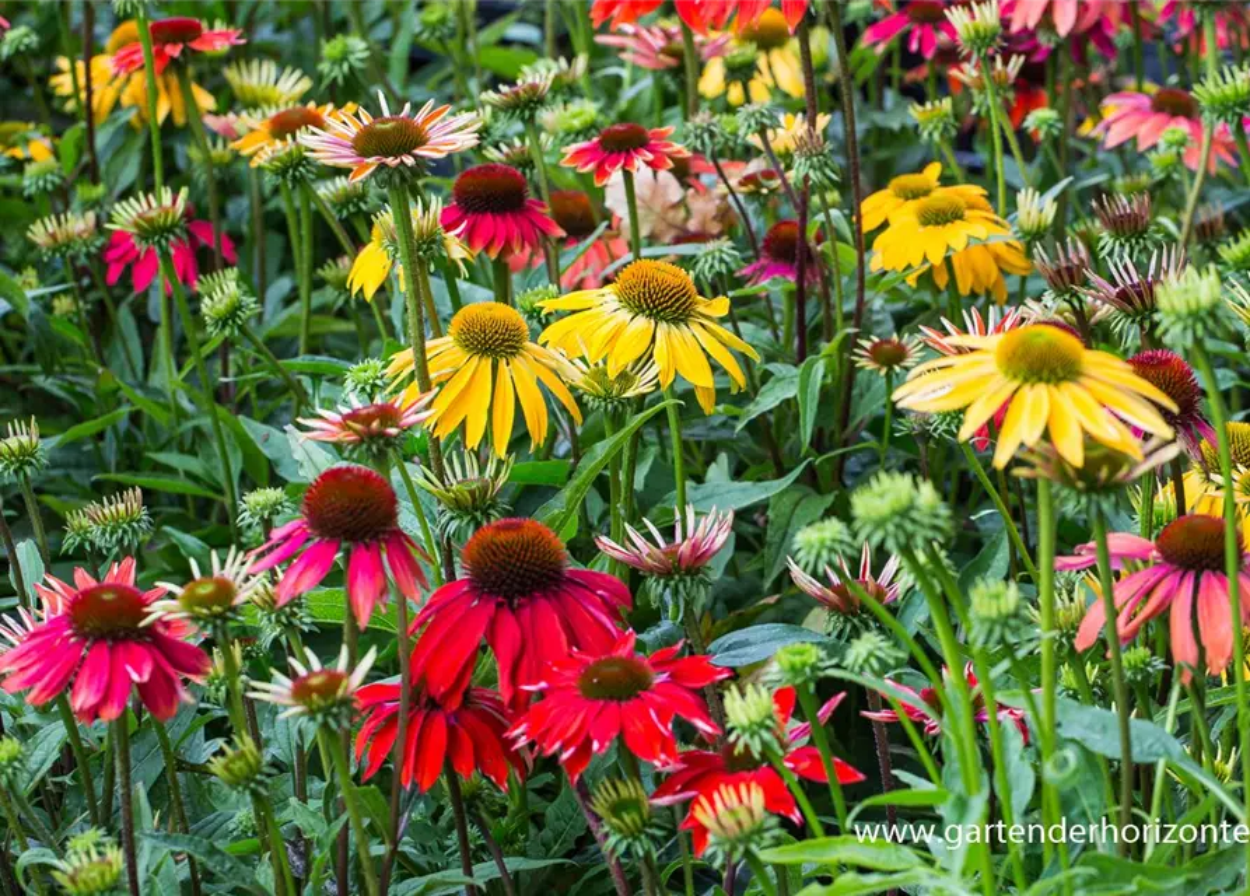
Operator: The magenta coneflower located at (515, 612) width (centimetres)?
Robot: Just about 7.7 cm.
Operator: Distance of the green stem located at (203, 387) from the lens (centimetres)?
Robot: Somewhere near 115.0 cm.
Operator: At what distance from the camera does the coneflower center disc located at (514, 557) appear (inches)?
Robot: About 32.3 in.
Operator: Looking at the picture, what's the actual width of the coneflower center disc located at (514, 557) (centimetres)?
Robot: Around 3.8 cm, I'd say.
